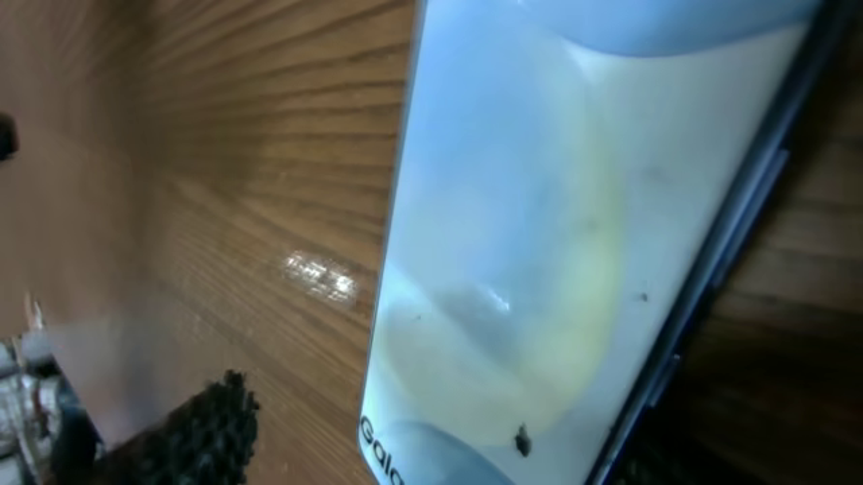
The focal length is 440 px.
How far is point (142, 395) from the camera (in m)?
0.375
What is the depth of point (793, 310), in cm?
7.2
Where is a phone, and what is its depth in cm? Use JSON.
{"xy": [600, 112], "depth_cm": 7.6}
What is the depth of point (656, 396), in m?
0.088
